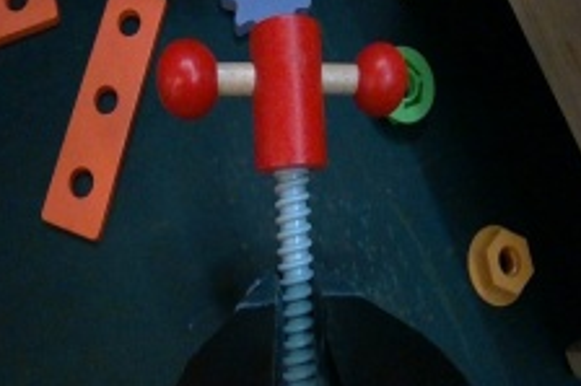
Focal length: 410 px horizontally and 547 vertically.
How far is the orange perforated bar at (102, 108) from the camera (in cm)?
22.0
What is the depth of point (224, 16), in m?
0.233
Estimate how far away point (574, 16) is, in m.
0.159
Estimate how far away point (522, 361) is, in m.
0.213
